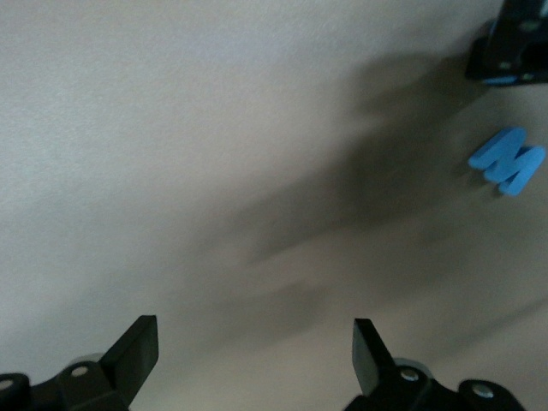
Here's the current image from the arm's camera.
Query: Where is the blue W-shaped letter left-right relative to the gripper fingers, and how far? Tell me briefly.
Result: Something like 15.2 centimetres to the right.
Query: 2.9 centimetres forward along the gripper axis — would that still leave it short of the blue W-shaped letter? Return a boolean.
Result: true
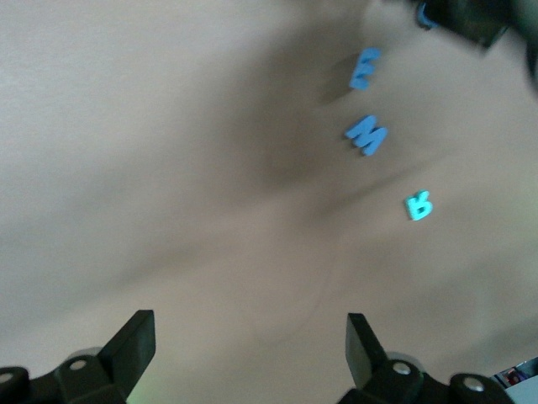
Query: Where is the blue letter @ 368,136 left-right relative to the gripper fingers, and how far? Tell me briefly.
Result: Something like 11.2 centimetres to the right.
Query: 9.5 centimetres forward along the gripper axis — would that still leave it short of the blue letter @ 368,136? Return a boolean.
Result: true
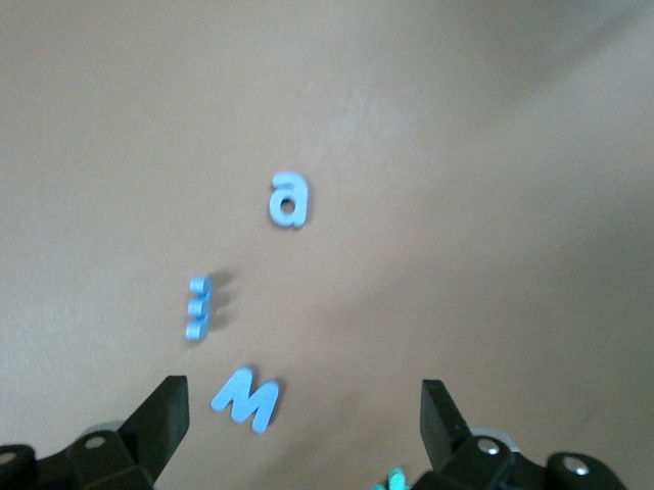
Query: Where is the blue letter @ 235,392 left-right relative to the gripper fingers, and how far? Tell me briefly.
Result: Something like 4.9 centimetres to the left.
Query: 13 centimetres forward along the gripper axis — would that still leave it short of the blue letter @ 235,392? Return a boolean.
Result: false
